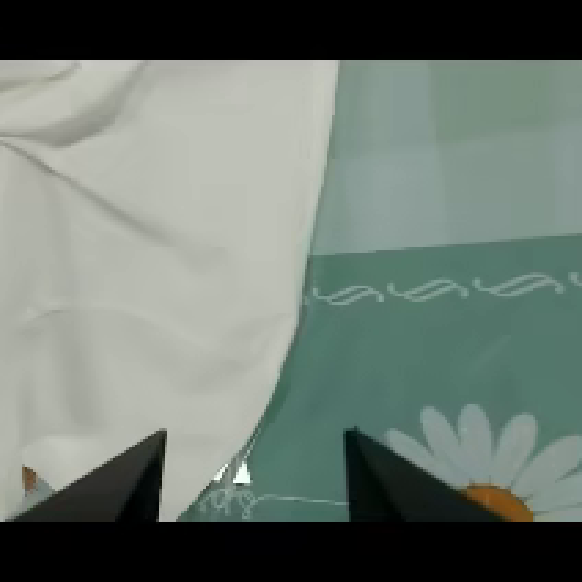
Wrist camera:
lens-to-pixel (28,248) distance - 14 in
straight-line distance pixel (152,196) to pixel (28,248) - 4 in
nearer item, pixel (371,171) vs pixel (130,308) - Pixel (371,171)
